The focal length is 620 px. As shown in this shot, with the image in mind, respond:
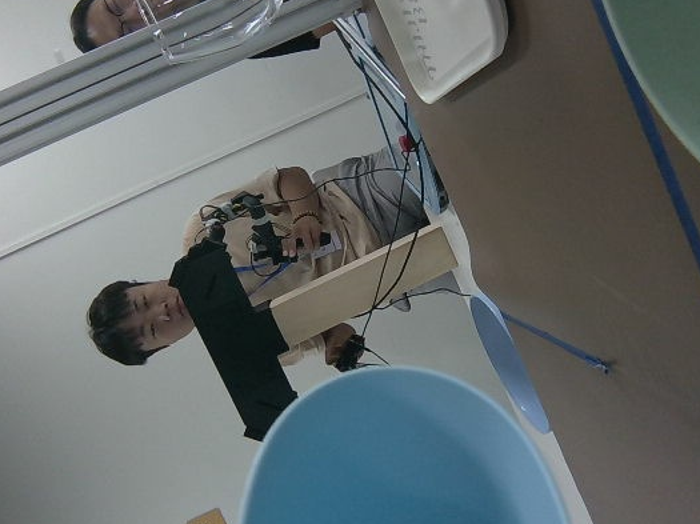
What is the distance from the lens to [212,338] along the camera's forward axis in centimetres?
125.4

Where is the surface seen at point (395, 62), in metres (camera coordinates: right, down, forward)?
(0.046, -0.203, 0.623)

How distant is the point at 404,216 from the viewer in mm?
1544

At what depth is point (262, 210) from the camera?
1.346 m

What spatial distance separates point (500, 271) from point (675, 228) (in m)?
0.317

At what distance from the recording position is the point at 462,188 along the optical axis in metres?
0.613

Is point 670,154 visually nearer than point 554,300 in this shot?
Yes

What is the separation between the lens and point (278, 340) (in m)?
1.265

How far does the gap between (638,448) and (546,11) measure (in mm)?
341

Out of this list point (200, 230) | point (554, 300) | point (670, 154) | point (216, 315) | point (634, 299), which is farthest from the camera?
point (200, 230)

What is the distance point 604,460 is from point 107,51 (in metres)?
0.611

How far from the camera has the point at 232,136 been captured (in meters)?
2.448

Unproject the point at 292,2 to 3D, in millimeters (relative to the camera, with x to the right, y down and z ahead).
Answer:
(-58, -262, 617)

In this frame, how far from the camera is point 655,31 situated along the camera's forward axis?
6.69 inches

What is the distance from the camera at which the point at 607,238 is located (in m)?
0.367

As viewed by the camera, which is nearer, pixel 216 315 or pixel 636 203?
pixel 636 203

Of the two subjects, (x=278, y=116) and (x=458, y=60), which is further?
(x=278, y=116)

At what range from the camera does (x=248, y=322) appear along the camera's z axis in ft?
4.122

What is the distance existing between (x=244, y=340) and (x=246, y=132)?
4.542ft

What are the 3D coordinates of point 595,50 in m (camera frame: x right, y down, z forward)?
(0.116, -0.101, 0.291)

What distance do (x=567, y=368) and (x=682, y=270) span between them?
26.5cm

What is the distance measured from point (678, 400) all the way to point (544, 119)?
19.0 centimetres

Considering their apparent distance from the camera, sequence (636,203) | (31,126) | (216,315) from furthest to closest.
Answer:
(216,315) > (31,126) > (636,203)
